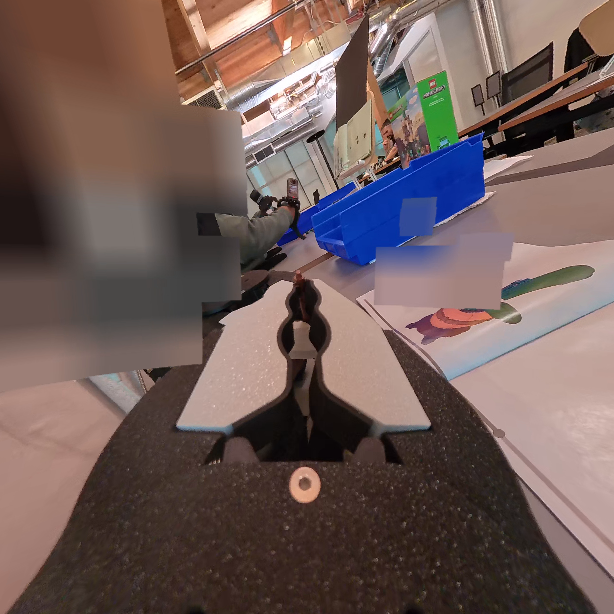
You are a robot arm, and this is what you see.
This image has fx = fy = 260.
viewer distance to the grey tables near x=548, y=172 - 0.427 m.
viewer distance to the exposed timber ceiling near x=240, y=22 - 3.729 m.
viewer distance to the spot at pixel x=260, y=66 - 4.405 m.
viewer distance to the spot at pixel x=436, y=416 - 0.066 m.
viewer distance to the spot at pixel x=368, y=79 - 4.547 m.
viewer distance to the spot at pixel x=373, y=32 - 4.366 m.
